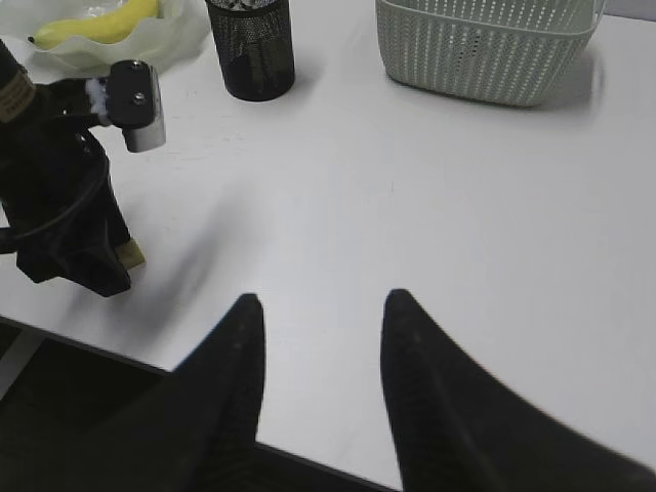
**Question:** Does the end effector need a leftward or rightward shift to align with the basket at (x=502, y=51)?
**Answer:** right

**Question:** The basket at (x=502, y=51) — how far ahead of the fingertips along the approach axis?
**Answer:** around 374 millimetres

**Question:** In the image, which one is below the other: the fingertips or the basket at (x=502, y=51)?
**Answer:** the fingertips

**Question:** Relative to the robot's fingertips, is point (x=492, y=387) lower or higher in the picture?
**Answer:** lower

